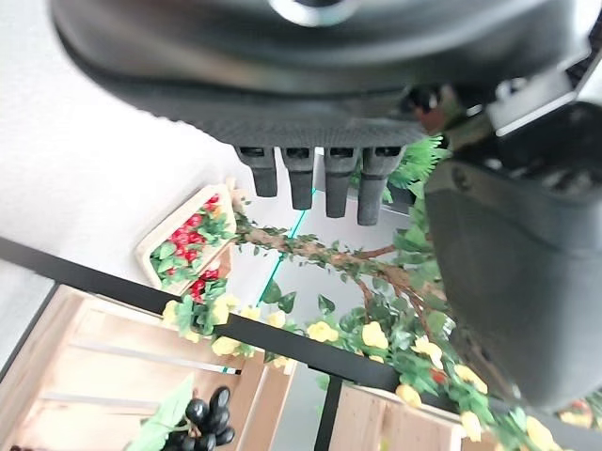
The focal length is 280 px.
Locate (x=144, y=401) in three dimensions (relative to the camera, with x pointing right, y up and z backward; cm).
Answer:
(-27.2, -26.5, -45.8)

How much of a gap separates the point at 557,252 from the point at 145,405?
580 mm

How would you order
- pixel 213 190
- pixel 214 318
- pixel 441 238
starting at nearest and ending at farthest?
pixel 441 238 < pixel 214 318 < pixel 213 190

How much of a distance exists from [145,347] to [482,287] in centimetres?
49.8

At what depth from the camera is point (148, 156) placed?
0.829 meters

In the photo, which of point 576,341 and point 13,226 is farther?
point 13,226

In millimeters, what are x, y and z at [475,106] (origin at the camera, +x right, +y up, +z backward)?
(34, 27, -61)

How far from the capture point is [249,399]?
1.791 ft

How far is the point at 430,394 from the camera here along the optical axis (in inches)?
13.39

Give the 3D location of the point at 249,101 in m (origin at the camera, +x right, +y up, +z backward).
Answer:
(-0.014, 0.029, -0.062)

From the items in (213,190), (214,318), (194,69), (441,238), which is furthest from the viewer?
(213,190)

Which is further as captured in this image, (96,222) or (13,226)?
(96,222)

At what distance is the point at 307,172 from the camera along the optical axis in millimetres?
141

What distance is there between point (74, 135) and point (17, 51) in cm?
17.3

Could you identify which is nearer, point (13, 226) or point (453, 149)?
point (453, 149)

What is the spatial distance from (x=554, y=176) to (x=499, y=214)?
0.016m

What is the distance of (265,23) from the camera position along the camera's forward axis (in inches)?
1.94

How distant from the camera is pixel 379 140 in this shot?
0.076 meters

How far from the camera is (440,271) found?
4.14 inches

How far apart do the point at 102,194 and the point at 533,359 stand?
0.879 m

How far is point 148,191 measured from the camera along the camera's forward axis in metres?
0.866

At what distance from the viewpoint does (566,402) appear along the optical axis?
85 millimetres

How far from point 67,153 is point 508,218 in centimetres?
79.9
